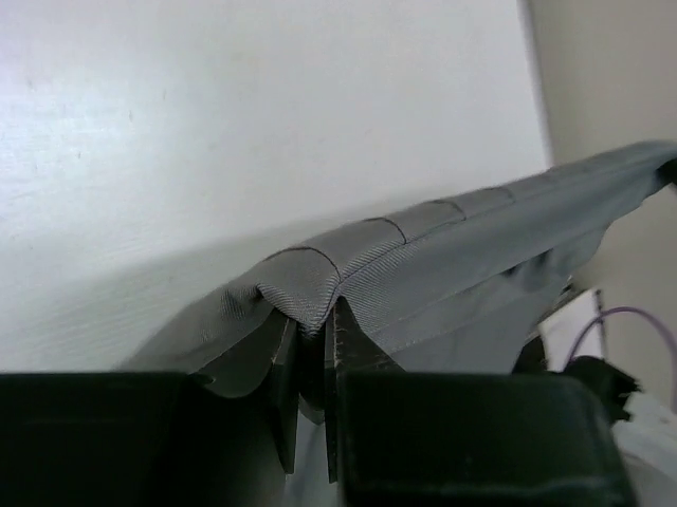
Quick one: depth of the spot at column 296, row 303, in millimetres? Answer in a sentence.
Relative to the camera, the spot at column 296, row 303 sits at a depth of 120 millimetres.
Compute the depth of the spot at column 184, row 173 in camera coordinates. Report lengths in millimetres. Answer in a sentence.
Relative to the camera, the spot at column 184, row 173 sits at a depth of 335 millimetres.
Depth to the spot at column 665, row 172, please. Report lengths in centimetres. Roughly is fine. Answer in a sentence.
The spot at column 665, row 172 has a depth from the camera of 30 centimetres.
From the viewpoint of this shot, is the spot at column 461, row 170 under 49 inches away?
yes
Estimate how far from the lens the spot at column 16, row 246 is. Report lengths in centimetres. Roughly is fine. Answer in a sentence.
The depth of the spot at column 16, row 246 is 27 centimetres.
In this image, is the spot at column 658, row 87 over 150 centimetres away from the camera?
no
